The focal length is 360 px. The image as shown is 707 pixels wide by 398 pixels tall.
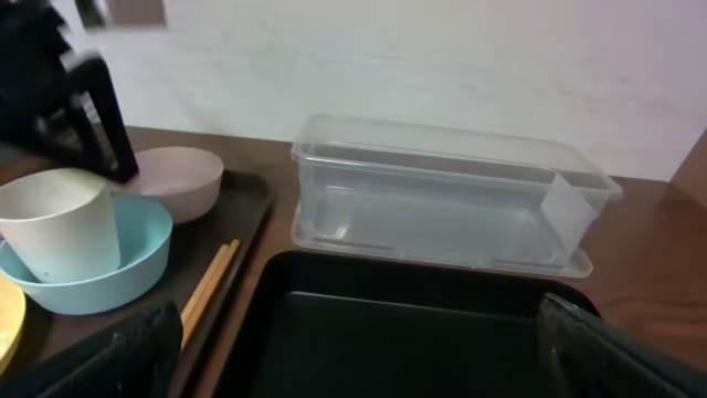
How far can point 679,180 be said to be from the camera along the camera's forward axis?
60.6 cm

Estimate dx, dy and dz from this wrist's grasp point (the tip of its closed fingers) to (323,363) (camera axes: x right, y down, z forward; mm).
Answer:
(-20, 86, 166)

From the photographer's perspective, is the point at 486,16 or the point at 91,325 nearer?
the point at 91,325

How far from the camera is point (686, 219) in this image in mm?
500

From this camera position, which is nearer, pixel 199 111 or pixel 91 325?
pixel 91 325

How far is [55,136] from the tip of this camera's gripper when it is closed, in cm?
20.1

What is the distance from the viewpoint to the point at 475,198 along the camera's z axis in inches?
17.19

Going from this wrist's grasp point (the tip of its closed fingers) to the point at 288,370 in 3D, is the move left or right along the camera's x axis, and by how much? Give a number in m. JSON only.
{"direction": "left", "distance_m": 0.043}

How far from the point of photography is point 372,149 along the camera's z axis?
460mm

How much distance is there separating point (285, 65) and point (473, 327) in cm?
45.8

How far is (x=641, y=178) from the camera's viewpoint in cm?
61.6

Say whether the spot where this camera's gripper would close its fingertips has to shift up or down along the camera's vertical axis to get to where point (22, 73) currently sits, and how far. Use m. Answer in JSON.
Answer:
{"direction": "up", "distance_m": 0.095}

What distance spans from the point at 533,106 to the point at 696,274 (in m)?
0.306

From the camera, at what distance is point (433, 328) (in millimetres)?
296

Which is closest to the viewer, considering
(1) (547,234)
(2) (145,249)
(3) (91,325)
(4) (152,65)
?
(3) (91,325)

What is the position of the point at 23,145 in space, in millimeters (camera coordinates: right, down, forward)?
(-165, -26, 179)

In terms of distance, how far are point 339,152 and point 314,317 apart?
0.690ft

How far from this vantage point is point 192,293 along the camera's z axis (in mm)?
304

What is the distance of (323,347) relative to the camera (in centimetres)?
27.1

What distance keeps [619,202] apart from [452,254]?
332 mm

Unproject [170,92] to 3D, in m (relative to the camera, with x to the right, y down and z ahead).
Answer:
(-0.298, -0.175, 0.591)

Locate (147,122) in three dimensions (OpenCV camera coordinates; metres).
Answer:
(-0.353, -0.131, 0.620)

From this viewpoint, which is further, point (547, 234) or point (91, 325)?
point (547, 234)

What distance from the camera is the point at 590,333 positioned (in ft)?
0.236

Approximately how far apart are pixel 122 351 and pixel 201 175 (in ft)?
1.290

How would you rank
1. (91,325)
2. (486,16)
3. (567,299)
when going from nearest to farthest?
(91,325)
(567,299)
(486,16)

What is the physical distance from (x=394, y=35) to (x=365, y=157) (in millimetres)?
211
